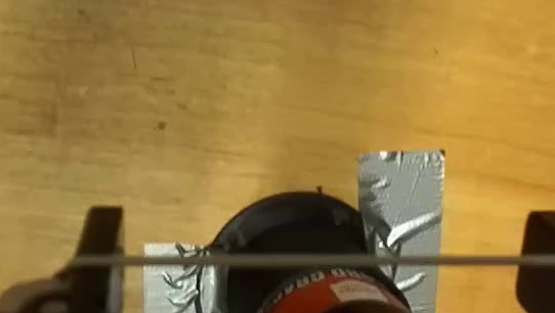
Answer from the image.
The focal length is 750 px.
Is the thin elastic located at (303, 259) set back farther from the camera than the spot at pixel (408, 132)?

No

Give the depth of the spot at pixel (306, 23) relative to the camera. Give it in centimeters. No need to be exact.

38 cm

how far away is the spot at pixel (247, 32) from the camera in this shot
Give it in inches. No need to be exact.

15 in

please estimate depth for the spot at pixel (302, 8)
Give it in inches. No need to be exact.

15 in

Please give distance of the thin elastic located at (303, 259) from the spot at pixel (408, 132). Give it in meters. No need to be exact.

0.10 m

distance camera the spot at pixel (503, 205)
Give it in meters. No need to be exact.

0.43 m

